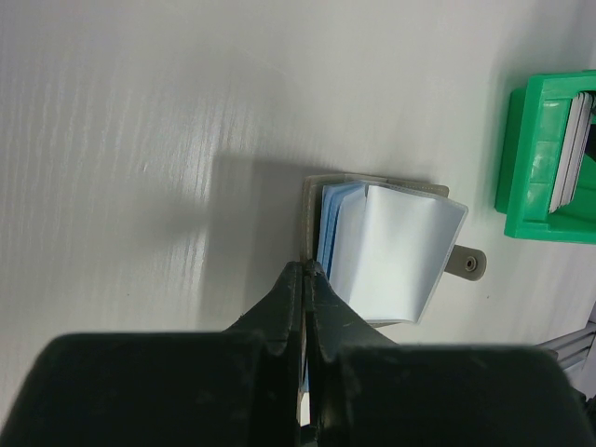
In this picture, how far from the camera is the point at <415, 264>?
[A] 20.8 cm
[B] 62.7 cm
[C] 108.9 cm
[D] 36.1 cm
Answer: A
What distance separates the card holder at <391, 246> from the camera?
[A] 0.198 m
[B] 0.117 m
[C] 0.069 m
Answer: A
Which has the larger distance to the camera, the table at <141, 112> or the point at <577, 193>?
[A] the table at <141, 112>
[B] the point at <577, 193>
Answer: B
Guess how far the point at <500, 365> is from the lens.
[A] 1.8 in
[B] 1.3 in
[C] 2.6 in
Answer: B
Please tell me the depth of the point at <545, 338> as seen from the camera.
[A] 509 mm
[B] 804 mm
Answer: A
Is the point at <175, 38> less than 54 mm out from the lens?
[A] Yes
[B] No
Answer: B
